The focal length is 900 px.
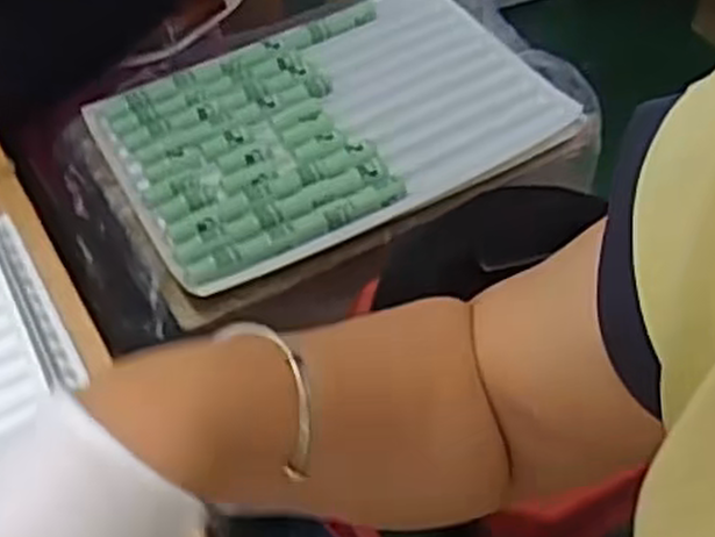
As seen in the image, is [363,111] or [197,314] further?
[363,111]

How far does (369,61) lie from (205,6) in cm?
28.3

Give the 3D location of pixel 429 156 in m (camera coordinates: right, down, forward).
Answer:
(0.074, -0.114, 0.935)

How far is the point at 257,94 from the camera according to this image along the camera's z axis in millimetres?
1006

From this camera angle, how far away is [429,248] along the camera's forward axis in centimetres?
79.7

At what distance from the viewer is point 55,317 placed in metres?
0.562

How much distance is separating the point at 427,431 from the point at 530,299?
2.68 inches

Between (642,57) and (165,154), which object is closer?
(165,154)

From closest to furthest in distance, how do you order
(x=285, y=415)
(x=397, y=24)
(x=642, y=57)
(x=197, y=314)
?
(x=285, y=415) → (x=197, y=314) → (x=397, y=24) → (x=642, y=57)

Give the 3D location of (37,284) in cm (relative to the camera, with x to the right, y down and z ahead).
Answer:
(-20.8, 1.0, 58.0)

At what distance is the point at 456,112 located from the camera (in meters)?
0.985

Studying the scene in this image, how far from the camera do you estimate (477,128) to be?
96.1cm

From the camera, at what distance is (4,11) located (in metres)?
1.075

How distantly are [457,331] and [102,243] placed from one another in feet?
2.352

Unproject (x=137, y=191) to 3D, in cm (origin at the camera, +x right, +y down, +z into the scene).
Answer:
(-22.6, -7.9, 92.7)

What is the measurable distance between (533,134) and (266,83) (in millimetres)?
300

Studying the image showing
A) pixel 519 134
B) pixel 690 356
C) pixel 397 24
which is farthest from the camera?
pixel 397 24

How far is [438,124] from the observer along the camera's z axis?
3.186ft

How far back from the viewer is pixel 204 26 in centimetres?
120.9

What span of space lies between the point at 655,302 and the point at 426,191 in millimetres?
630

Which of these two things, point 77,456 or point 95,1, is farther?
point 95,1

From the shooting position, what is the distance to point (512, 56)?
3.427 feet

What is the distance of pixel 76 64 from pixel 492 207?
0.611m
